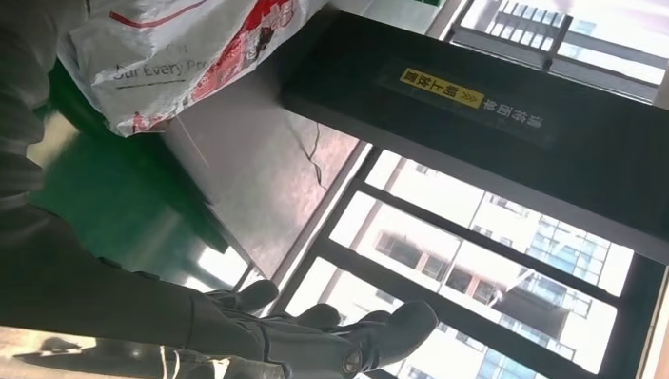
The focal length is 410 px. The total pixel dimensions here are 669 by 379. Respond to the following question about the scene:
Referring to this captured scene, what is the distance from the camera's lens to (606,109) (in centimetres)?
36.6

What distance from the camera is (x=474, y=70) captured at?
0.406m

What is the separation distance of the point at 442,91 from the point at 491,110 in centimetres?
4.8

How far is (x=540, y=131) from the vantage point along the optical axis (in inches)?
14.33

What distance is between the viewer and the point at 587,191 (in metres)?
0.332

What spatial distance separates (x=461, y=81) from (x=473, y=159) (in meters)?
0.087

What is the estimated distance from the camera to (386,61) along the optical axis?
16.56 inches

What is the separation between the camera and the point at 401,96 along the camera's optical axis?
0.401 meters

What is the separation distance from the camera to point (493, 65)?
406mm

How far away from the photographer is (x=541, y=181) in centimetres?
34.2

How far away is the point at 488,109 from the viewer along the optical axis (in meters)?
0.382

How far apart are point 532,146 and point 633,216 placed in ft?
0.303

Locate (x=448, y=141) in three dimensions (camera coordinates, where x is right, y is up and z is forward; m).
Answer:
(0.102, 0.043, 0.373)

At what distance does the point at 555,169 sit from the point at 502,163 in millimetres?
41

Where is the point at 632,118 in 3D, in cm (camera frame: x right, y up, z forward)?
(25.5, 6.0, 35.8)

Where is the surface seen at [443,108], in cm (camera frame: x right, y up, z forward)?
(10.2, 7.5, 39.0)
